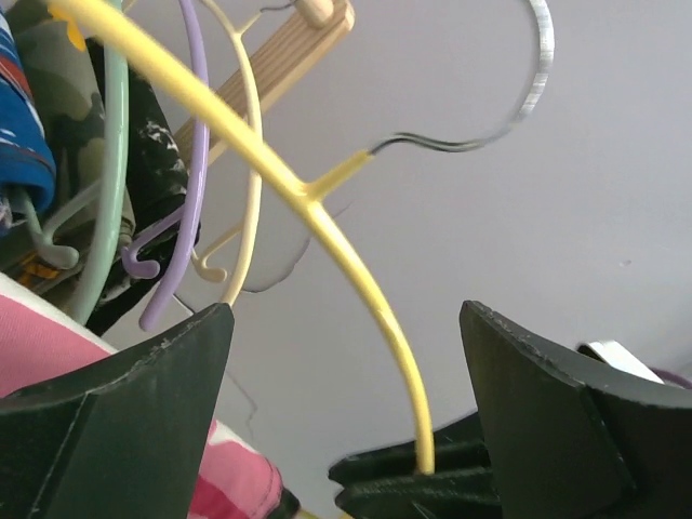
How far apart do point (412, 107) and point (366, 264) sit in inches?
7.98

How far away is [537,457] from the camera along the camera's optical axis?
9.0 centimetres

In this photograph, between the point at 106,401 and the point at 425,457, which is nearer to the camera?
the point at 106,401

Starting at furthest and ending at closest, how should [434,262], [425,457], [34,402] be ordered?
1. [434,262]
2. [425,457]
3. [34,402]

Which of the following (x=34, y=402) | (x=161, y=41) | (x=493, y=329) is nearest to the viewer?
(x=34, y=402)

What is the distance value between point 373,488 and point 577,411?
6.59 inches

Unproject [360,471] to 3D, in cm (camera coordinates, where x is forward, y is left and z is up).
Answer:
(21.8, -0.6, -10.8)

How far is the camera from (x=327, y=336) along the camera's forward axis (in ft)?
2.004

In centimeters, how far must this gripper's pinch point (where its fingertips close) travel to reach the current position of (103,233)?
11.7

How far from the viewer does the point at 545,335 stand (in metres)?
0.580

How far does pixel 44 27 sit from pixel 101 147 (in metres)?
0.105

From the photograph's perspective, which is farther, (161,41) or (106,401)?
(161,41)

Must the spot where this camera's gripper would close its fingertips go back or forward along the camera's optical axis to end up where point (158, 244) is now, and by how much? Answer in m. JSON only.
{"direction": "forward", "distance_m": 0.148}

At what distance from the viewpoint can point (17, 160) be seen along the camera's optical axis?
21.5 centimetres

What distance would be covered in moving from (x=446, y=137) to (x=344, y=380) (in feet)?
1.224

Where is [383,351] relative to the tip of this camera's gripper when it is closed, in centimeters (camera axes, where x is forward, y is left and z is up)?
(46.8, -5.1, -11.2)

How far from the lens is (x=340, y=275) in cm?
57.3

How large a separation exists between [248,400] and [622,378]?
0.638 metres

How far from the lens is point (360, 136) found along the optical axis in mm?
503

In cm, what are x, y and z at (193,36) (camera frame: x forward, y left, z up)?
(27.3, 10.2, 14.8)

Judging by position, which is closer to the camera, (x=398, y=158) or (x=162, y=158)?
(x=162, y=158)

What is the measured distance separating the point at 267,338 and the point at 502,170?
392 mm

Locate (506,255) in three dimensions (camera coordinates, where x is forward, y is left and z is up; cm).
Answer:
(54.2, -20.2, 0.9)

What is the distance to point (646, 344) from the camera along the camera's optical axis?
22.61 inches

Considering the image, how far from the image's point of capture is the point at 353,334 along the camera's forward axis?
0.608m

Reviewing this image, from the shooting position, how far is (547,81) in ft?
1.534

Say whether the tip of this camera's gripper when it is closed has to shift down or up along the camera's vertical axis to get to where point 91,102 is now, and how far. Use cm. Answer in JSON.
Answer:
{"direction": "up", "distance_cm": 13.5}
